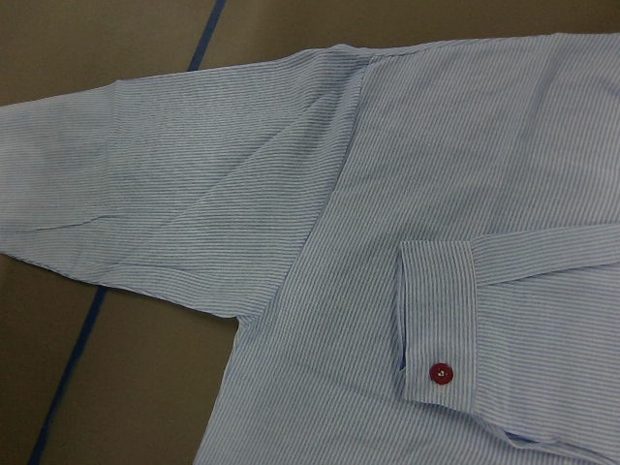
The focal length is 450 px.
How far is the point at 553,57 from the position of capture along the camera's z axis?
307 millimetres

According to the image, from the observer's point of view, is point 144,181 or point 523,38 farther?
point 144,181

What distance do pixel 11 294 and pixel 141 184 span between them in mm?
150

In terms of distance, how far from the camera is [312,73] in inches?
13.72

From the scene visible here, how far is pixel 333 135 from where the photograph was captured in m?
0.34

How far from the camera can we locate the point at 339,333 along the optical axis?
30.1 centimetres

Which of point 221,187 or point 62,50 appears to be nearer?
point 221,187

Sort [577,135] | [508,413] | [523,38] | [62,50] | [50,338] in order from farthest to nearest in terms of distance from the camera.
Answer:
[62,50] → [50,338] → [523,38] → [577,135] → [508,413]

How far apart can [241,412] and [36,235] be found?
24.1 cm

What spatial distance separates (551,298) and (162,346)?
26.9cm

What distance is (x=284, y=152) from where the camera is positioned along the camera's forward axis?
1.123 feet

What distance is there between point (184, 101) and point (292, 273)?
0.18 metres

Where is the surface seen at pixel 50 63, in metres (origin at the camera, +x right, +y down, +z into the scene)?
(-0.253, -0.163, 0.433)

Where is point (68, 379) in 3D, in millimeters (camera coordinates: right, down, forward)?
(-190, 116, 350)

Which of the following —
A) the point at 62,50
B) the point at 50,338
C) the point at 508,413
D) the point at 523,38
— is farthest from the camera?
the point at 62,50

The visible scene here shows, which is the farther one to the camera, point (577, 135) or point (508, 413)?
point (577, 135)

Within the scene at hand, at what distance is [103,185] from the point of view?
1.255ft

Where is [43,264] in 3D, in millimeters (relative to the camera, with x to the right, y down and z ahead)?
(-228, 29, 380)

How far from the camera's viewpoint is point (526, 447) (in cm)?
25.4

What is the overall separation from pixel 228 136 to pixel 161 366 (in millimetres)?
184

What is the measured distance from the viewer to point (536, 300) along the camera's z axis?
0.28m

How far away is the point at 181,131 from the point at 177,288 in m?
0.13

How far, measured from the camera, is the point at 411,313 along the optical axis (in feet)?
0.96
